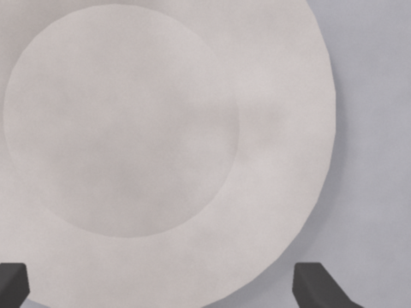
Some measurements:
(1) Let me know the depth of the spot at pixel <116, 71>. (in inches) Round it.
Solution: Close to 7 in.
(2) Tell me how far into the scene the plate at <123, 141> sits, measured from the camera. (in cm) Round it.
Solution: 19 cm, roughly.
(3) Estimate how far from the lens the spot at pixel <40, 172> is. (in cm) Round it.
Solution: Maybe 19 cm.
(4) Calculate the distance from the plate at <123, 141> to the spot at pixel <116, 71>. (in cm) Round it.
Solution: Roughly 4 cm in a straight line.
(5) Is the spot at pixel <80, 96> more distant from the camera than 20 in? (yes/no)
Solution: No
